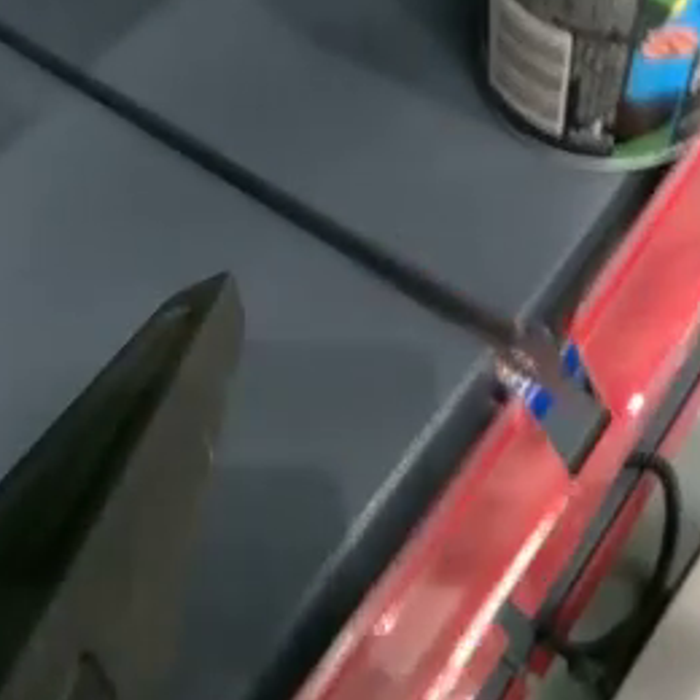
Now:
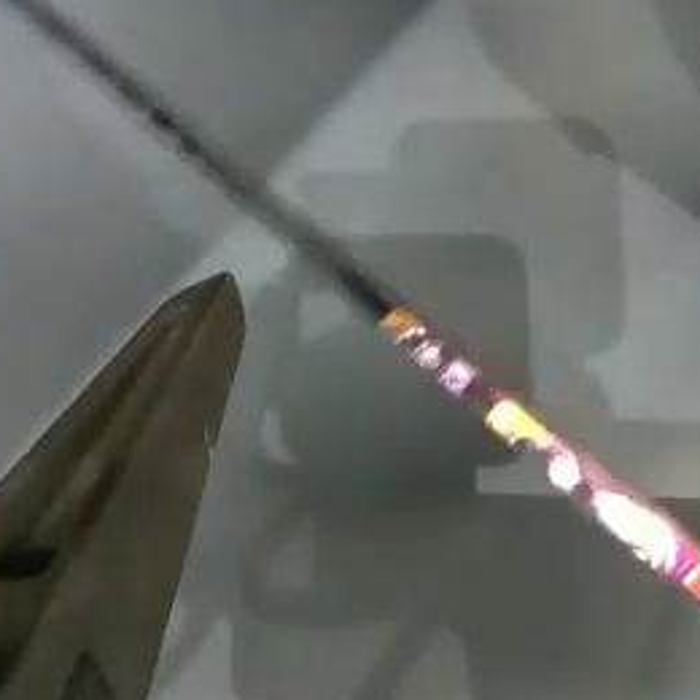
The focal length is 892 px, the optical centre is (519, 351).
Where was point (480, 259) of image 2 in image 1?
[260, 114]
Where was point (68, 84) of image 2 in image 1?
out of view
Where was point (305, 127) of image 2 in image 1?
[118, 36]
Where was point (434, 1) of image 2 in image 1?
out of view
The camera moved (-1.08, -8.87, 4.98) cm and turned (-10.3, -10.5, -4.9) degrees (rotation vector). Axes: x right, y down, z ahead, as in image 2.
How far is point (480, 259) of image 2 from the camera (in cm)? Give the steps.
Same point in image 1: (260, 114)
Lens distortion: small
With the camera's turn undone = (260, 114) rotated by (10.3, 10.5, 4.9) degrees = (447, -72)
Shift in y = -72 − 259 = -331 px
Pixels from centre = -72 − 351 = -423 px
Depth = (focal length × move down − pixels from centre × move ahead) / shift = (892 × (-8.87) − (-423) × 4.98) / (-331) = (-7912.04 − (-2106.54)) / (-331) = -5805.5 / (-331) = 17.5 cm
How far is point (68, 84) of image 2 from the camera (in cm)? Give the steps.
Same point in image 1: out of view, so can't triangulate
Depth by eye ≈ 19.5 cm
